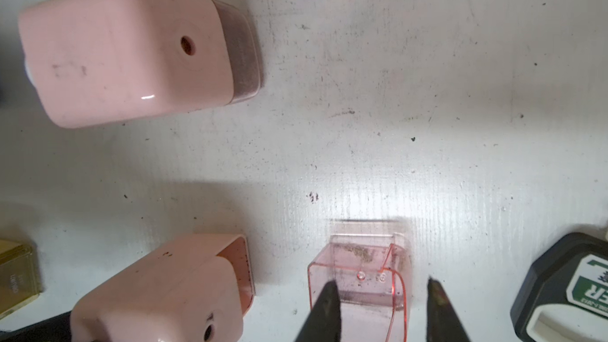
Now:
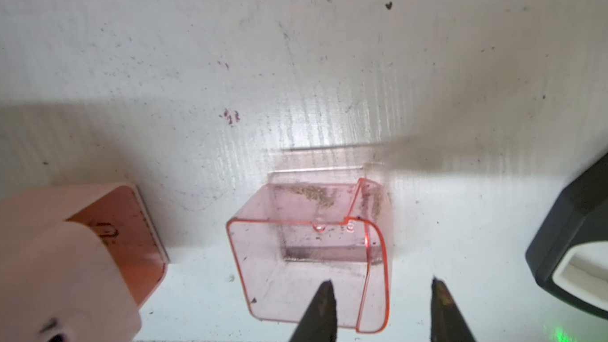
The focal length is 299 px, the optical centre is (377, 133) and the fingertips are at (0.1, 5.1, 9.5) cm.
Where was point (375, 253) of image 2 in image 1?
[399, 301]
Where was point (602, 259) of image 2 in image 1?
[570, 323]
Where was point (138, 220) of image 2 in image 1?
[243, 261]
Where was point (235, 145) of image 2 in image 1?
[312, 215]
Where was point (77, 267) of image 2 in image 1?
[223, 284]
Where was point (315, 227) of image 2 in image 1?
[358, 277]
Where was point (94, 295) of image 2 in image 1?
[227, 304]
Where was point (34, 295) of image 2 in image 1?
[206, 297]
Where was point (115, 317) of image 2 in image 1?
[233, 321]
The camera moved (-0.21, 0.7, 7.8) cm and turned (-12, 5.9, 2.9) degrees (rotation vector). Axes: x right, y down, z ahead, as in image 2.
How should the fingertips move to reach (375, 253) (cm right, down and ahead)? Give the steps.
Same point in image 1: (399, 301)
Lens distortion: small, but non-square pixels can throw off triangulation
Estimated depth ≈ 14.8 cm
Right of the camera ≈ -0.1 cm
Down from the camera ≈ 5.5 cm
Offset = (right, down, depth) − fingertips = (-0.1, 5.5, 14.8) − (0.1, 5.1, 9.5) = (-0.2, 0.4, 5.3) cm
Between the fingers? no
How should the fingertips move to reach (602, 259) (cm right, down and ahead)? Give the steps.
Same point in image 1: (570, 323)
Lens distortion: small
Without the rotation = (570, 323) rotated by (12, -5.9, -2.9) degrees = (520, 229)
Parallax in x = 520 − 602 = -82 px
Pixels from centre = 520 − 377 = 143 px
Depth = (focal length × move right − pixels from centre × move ahead) / parallax = (299 × (-0.21) − 143 × 7.8) / (-82) = (-62.79 − 1115.4) / (-82) = -1178.19 / (-82) = 14.4 cm
Right of the camera ≈ 10.8 cm
Down from the camera ≈ 5.7 cm
Offset = (right, down, depth) − fingertips = (10.8, 5.7, 14.4) − (0.1, 5.1, 9.5) = (10.7, 0.6, 4.9) cm
Between the fingers? no
